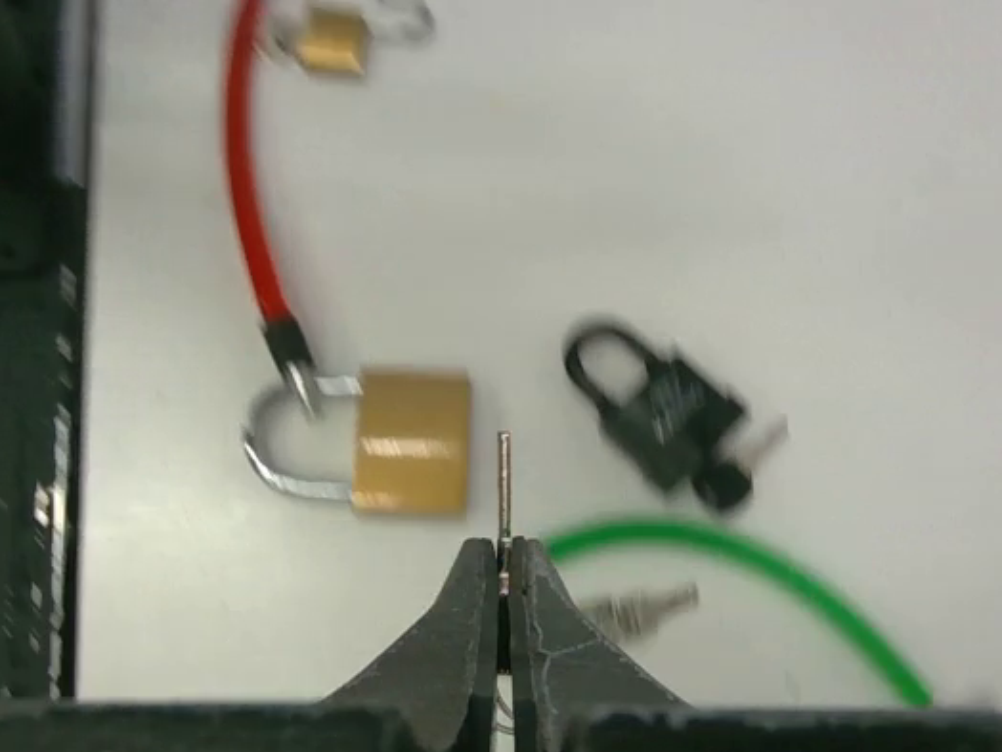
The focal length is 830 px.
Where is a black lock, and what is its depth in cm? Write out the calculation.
Pixel: (670, 425)
Edges: (566, 345), (718, 459)
Apparent span = √((718 − 566)² + (459 − 345)²) = 190 px
Physical span ≈ 9.0 cm
Depth = focal length × physical span ÷ apparent span = 830 × 9.0 ÷ 190 = 39.3 cm
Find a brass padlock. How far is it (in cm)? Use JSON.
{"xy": [410, 458], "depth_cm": 36.4}
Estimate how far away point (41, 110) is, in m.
0.40
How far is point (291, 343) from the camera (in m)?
0.37
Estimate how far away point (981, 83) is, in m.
0.50
